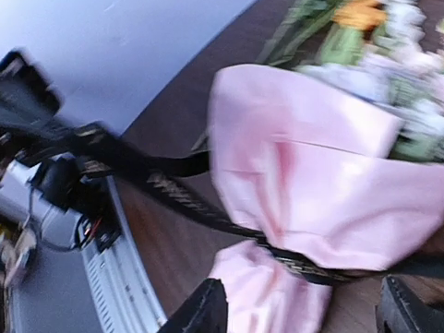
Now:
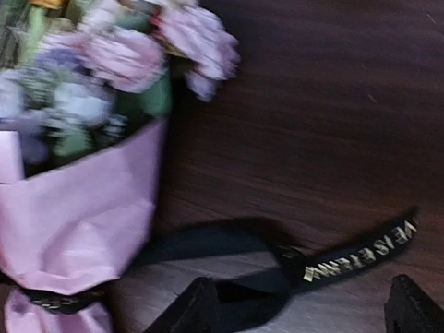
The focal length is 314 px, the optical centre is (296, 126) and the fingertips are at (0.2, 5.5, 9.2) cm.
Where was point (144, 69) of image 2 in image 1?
out of view
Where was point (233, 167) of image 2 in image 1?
out of view
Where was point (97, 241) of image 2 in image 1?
[391, 232]
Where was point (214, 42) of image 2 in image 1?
out of view
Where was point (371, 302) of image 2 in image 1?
out of view
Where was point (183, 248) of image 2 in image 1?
[443, 267]
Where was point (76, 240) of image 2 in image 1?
[372, 225]
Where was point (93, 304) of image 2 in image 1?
[327, 286]
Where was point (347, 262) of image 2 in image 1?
out of view
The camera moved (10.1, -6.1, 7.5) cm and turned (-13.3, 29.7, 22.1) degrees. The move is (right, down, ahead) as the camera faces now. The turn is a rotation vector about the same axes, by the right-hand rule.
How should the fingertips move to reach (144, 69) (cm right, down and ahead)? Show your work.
In image 1: out of view, so can't triangulate
Depth ≈ 17.8 cm
Right of the camera ≈ -9.5 cm
Down from the camera ≈ -3.6 cm
Offset = (right, down, depth) - fingertips = (-9.5, -3.6, 17.8) - (0.2, 5.5, 9.2) = (-9.7, -9.1, 8.6) cm
Is that point where the fingertips would close? no
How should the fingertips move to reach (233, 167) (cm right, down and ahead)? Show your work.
In image 1: out of view, so can't triangulate
Depth ≈ 22.9 cm
Right of the camera = (x - centre x) × depth / focal length = (233 - 296) × 22.9 / 314 = -4.6 cm
Down from the camera = (y - centre y) × depth / focal length = (167 - 126) × 22.9 / 314 = 3.0 cm
Offset = (right, down, depth) - fingertips = (-4.6, 3.0, 22.9) - (0.2, 5.5, 9.2) = (-4.8, -2.5, 13.7) cm
Is that point where the fingertips would close? no
